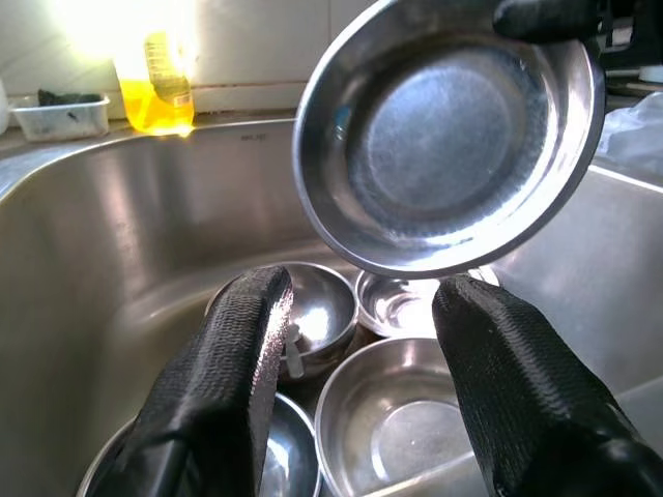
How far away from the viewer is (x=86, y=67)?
0.476 metres

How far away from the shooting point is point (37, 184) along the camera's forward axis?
0.343 m

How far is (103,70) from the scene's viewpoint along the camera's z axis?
48.2 centimetres

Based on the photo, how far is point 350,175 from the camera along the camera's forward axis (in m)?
0.291

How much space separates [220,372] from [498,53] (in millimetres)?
260

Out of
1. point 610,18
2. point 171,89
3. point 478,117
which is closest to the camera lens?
point 610,18

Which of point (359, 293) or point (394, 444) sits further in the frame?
point (359, 293)

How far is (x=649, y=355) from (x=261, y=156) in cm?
43.4

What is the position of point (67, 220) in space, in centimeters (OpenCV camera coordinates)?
(-23.3, -2.4, 36.8)

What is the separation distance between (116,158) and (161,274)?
0.133m

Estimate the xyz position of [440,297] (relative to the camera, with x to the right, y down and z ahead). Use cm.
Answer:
(2.6, 1.2, 10.0)

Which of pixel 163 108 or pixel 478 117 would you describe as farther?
pixel 163 108

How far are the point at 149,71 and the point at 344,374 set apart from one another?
36.1 cm

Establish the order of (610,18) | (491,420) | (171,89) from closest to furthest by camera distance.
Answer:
(491,420), (610,18), (171,89)

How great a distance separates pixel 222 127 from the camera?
1.631 ft

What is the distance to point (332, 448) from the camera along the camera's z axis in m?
0.316

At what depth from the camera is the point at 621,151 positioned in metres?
0.347

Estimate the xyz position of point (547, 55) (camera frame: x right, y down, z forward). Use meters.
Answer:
(0.117, -0.105, 0.229)

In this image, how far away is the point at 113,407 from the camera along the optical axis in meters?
0.362

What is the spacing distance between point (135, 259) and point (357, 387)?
0.892 ft

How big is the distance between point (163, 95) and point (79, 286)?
217mm

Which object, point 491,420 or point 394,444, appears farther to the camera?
point 394,444

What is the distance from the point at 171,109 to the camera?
463 millimetres
